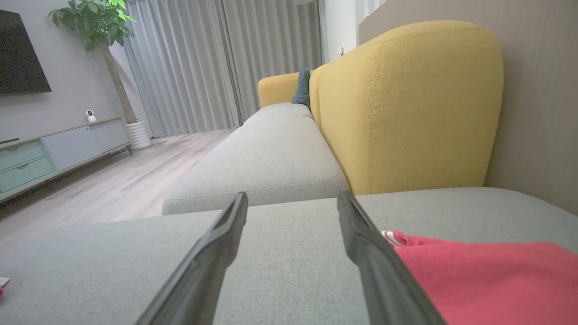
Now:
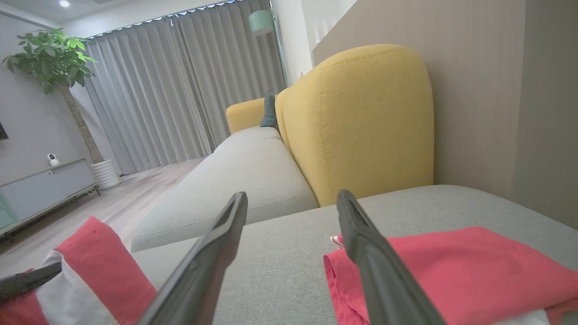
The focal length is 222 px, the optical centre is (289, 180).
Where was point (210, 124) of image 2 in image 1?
[240, 96]
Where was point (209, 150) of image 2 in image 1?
[237, 123]
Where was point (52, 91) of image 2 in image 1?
[93, 49]
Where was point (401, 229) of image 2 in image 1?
[457, 233]
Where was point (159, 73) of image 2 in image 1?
[195, 38]
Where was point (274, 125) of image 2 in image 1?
[306, 103]
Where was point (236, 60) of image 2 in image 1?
[274, 30]
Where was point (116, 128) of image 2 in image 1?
[150, 91]
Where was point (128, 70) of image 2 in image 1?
[166, 33]
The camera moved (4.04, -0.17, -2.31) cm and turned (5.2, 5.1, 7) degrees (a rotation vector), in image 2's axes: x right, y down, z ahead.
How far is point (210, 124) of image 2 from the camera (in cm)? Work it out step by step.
Same point in image 1: (240, 96)
Lens distortion: small
Corrected for the turn = (240, 96) rotated by (-5.2, -5.1, -7) degrees = (212, 124)
Parallax in x = 212 − 210 = 2 px, too small to triangulate
Estimated depth ≈ 363.2 cm
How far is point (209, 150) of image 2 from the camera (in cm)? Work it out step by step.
Same point in image 1: (237, 123)
Lens distortion: small
Corrected for the turn = (237, 123) rotated by (-5.2, -5.1, -7) degrees = (211, 151)
Parallax in x = 211 − 209 = 2 px, too small to triangulate
Estimated depth ≈ 371.4 cm
